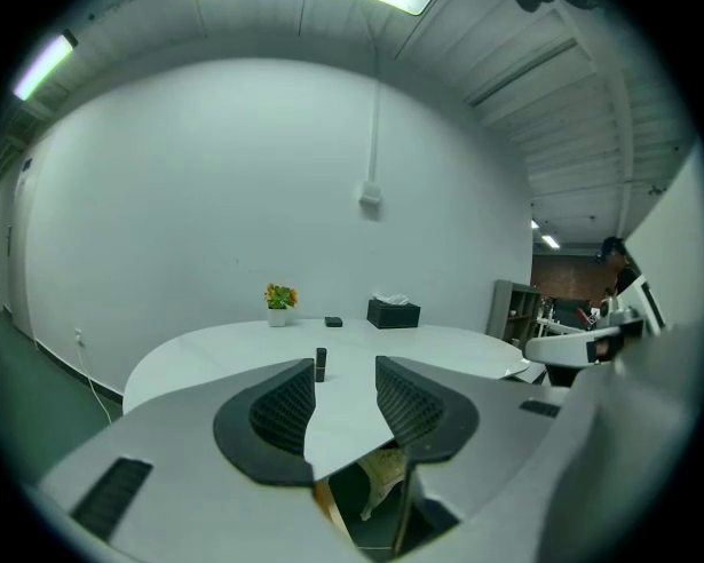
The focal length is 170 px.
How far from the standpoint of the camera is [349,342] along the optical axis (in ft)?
1.739

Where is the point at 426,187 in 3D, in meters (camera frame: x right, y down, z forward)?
(0.406, -0.513, 0.828)

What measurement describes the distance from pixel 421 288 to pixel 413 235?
28.4cm

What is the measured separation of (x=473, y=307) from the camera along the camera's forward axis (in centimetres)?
104.5

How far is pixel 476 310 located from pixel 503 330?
28.3 centimetres

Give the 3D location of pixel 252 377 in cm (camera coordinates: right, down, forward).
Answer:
(-5.7, 5.5, 8.3)

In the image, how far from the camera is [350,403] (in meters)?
0.272

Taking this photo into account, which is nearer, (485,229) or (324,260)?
(324,260)

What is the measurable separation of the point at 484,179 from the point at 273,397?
1.619 meters

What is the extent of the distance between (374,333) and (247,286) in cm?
52.9

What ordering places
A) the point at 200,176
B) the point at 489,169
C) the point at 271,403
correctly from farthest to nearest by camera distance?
1. the point at 489,169
2. the point at 200,176
3. the point at 271,403

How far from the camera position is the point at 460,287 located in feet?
3.215

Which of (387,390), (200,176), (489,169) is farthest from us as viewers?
(489,169)

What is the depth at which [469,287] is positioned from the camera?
1.011 m

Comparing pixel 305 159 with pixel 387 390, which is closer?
pixel 387 390

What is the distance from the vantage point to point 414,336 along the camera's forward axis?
63.4 centimetres

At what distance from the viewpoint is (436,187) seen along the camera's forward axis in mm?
851

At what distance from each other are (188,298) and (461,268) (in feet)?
4.655

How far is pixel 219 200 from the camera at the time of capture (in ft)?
1.785

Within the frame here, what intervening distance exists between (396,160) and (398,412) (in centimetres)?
98.7

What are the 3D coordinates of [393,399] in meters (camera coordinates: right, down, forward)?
(0.024, 0.069, 0.088)

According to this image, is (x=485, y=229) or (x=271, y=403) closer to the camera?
(x=271, y=403)

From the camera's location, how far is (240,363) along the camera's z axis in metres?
0.326
